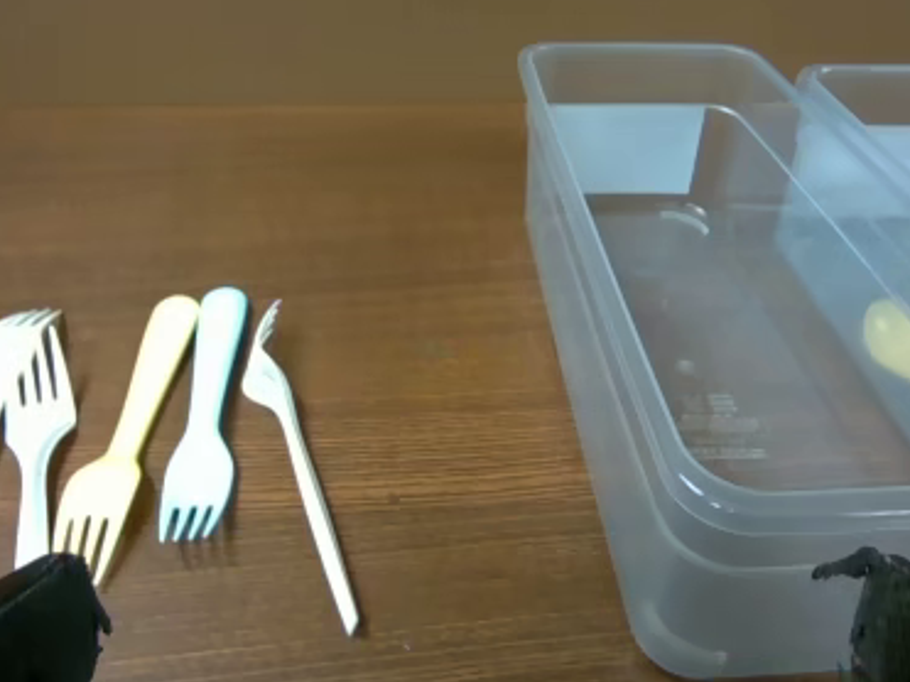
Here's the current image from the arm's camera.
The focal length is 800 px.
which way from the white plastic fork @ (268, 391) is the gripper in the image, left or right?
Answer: right
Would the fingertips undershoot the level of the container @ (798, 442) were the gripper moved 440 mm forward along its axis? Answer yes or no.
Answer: no
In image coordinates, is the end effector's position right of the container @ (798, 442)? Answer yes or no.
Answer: no
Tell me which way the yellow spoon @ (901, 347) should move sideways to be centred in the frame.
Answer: left
